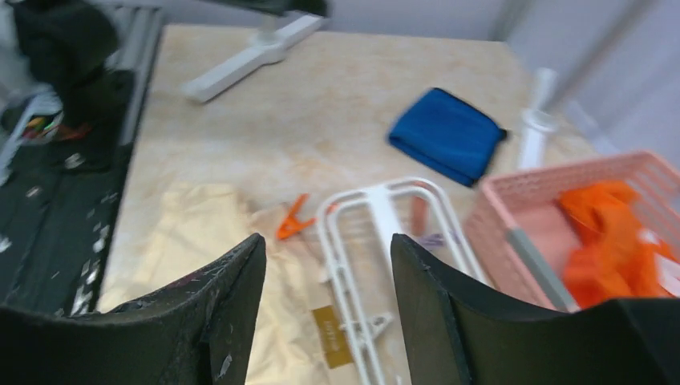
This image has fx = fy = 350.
To drag the orange clip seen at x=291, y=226 across to the blue cloth seen at x=445, y=134, does it go up or down in the image? Answer: Up
left or right: which way does the orange clip go to reach the blue cloth seen at x=445, y=134? Answer: Right
